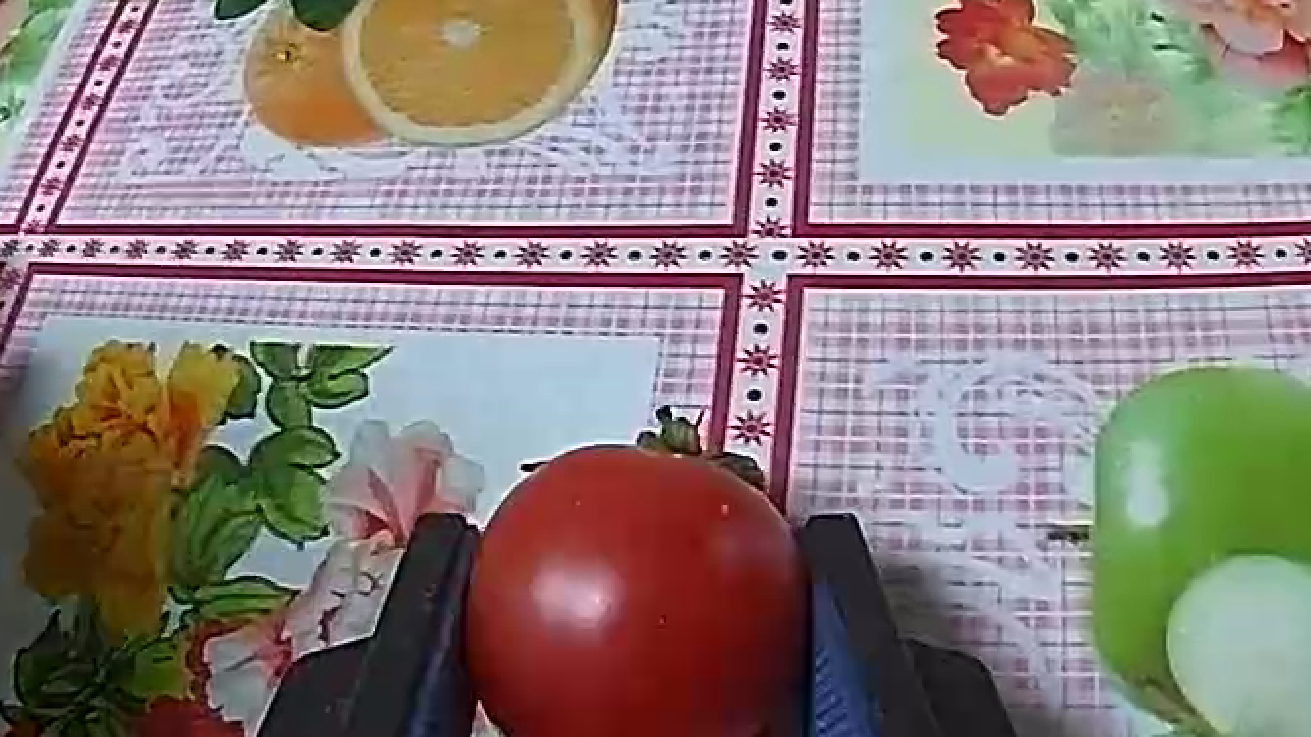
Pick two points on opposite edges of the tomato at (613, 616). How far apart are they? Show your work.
Real size ≈ 3.0 cm
Endpoints: (471, 584), (800, 660)
Size in pixels = √((800 − 471)² + (660 − 584)²) = 338 px
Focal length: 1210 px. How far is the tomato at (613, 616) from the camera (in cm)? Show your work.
Distance from the camera = focal length × real size ÷ size in pixels = 1210 × 3.0 ÷ 338 = 10.7 cm
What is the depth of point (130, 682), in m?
0.139
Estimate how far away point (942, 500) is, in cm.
13.4
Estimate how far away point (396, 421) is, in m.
0.155
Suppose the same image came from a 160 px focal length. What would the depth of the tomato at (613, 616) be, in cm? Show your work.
Distance from the camera = focal length × real size ÷ size in pixels = 160 × 3.0 ÷ 338 = 1.4 cm
